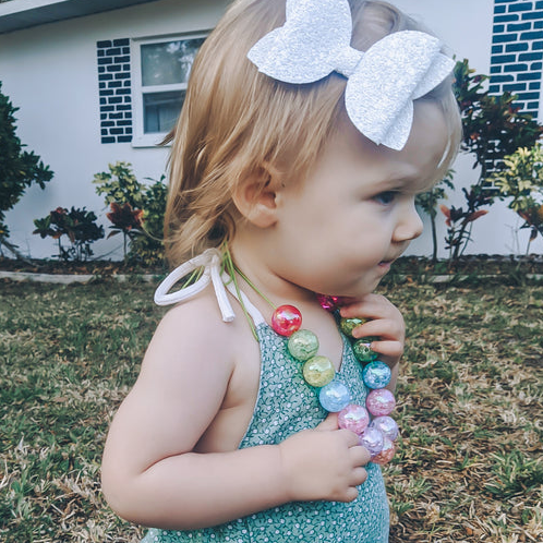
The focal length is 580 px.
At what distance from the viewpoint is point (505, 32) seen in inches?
226

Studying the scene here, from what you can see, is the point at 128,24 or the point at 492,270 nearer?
the point at 492,270

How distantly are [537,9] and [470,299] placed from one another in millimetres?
3220

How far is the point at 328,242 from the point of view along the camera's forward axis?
92cm

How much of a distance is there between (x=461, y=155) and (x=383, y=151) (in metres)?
5.43

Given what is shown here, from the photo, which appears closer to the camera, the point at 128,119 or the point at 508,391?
the point at 508,391

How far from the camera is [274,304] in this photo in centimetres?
104

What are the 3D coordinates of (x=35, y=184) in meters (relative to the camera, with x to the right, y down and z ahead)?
(-3.25, -1.19, 7.94)

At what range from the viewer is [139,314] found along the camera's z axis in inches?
173

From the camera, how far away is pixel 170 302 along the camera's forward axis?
948 mm

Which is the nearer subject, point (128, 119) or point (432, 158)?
point (432, 158)

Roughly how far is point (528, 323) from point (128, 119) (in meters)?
5.55

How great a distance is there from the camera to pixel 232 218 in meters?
1.05

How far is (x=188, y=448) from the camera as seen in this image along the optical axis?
879 mm

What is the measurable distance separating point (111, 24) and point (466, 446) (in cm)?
699

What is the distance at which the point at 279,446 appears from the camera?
3.04 feet

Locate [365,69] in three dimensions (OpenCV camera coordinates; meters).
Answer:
(0.14, -0.31, 0.88)

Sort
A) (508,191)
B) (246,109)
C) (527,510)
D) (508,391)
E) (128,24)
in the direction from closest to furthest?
(246,109) → (527,510) → (508,391) → (508,191) → (128,24)

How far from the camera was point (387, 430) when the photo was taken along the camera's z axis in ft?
3.66

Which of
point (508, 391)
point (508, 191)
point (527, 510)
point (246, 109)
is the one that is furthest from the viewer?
point (508, 191)

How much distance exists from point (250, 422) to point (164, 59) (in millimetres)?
7146

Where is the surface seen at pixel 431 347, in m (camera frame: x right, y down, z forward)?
(0.92, 0.44, 3.36)

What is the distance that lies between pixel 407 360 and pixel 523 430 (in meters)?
0.83
